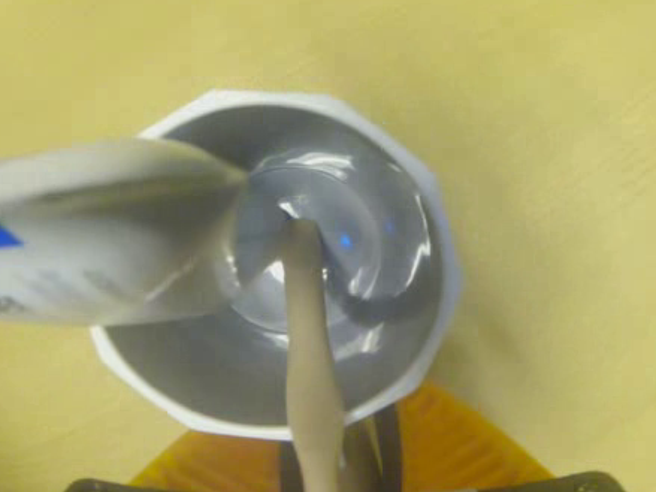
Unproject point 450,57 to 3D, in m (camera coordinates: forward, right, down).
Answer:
(0.224, 0.062, -0.106)

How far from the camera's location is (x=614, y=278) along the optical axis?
8.45 inches

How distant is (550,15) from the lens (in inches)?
8.77

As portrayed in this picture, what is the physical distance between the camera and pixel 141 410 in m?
0.212

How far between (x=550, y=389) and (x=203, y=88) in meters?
0.240

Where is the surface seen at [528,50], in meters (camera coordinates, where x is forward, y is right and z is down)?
(0.222, 0.105, -0.113)

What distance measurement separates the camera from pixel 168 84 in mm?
231

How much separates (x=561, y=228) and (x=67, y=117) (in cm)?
26.2

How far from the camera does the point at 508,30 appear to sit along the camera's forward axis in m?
0.224

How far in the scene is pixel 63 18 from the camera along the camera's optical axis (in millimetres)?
239

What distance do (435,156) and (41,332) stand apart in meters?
0.224

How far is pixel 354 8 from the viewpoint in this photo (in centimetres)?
23.0

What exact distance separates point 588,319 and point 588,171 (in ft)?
0.269

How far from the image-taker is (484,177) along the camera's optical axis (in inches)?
8.63

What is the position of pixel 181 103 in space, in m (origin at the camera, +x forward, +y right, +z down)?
(0.230, -0.073, -0.080)

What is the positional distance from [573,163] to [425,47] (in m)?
0.099

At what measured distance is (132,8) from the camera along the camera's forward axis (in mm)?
237

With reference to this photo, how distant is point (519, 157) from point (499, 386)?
0.123 metres
